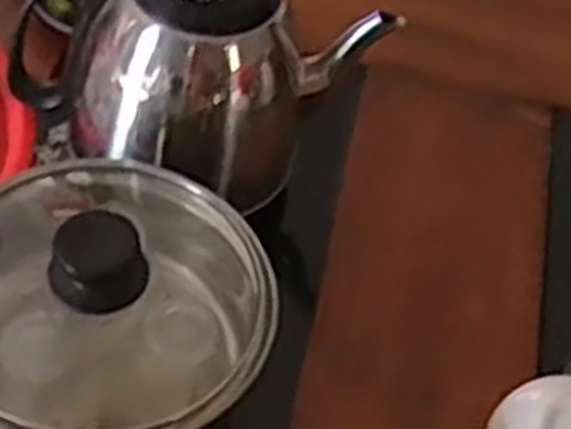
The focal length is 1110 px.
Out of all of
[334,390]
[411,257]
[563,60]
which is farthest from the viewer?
[563,60]

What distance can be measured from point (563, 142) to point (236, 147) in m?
0.223

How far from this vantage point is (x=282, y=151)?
64.0 cm

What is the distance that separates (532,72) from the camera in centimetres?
82.6

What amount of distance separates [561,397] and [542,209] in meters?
0.173

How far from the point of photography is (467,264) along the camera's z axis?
0.644 m

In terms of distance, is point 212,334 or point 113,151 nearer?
point 212,334

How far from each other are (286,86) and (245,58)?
3.0 centimetres

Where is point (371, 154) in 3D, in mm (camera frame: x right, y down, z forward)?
(51, -36, 678)

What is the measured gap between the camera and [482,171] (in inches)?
27.11

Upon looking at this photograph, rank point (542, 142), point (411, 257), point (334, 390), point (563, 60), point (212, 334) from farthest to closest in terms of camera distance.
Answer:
point (563, 60), point (542, 142), point (411, 257), point (334, 390), point (212, 334)

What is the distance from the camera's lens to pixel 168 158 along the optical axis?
604mm

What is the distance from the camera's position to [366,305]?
0.616m

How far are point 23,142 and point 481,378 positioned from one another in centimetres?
29.1

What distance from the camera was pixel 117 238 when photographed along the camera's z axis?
48.8cm

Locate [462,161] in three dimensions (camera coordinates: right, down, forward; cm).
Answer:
(10.6, -3.2, 68.8)

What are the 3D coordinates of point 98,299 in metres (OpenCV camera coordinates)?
(-0.083, 0.038, 0.486)

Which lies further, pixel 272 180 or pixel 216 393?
pixel 272 180

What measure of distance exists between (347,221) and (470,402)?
0.420ft

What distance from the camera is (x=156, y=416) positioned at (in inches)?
20.67

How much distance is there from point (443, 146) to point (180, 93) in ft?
0.599

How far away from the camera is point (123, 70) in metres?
0.601

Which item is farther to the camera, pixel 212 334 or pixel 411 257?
pixel 411 257
